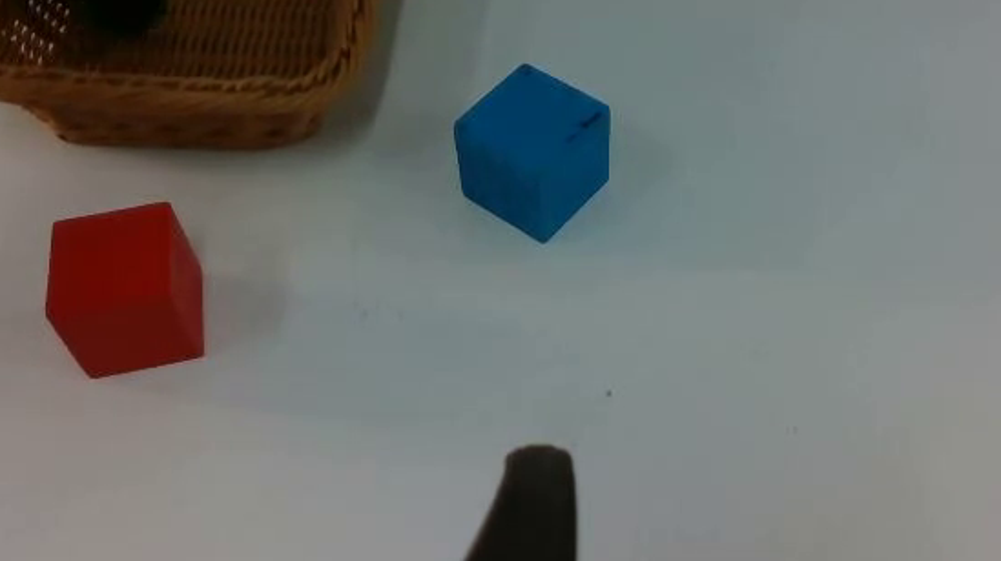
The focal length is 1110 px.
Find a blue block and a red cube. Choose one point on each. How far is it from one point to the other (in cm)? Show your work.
Blue block: pixel (535, 139), depth ≈ 47.0 cm
Red cube: pixel (126, 270), depth ≈ 43.6 cm
Gap across the image ≈ 16.9 cm
Depth gap = 47.0 - 43.6 = 3.4 cm
Straight-line distance = sqrt(gap across the image^2 + depth gap^2) = sqrt(16.9^2 + 3.4^2) = 17.2 cm
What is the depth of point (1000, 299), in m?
0.463
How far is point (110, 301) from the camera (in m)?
0.427
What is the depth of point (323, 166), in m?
0.536
